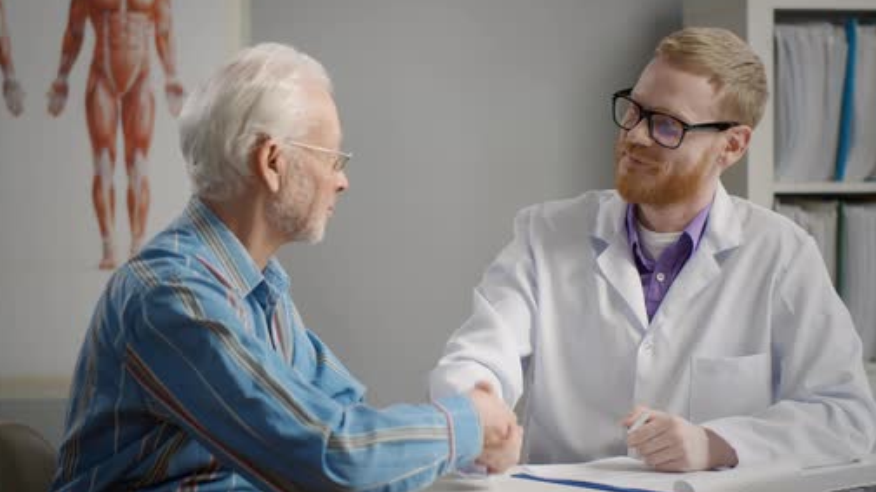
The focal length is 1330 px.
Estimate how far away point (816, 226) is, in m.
3.383
